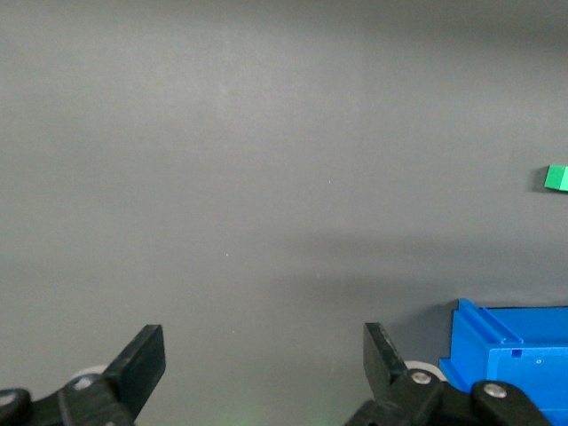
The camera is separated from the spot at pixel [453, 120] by 21 inches.
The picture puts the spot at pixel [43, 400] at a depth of 4 inches.
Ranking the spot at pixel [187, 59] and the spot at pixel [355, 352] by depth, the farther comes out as the spot at pixel [355, 352].
